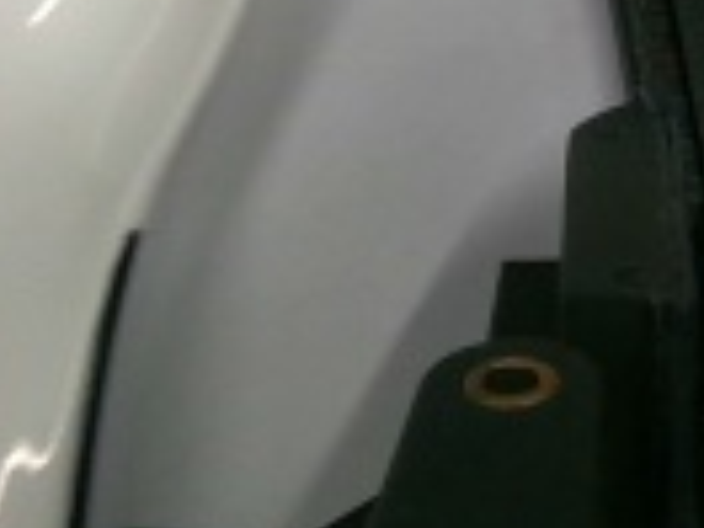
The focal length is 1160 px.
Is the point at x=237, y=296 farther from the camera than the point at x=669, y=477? yes
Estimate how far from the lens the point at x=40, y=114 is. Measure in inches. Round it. 4 inches
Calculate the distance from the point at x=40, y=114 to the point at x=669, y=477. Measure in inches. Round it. 3 inches
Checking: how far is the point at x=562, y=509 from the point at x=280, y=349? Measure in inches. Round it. 2 inches
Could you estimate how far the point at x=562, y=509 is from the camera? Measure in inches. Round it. 2 inches
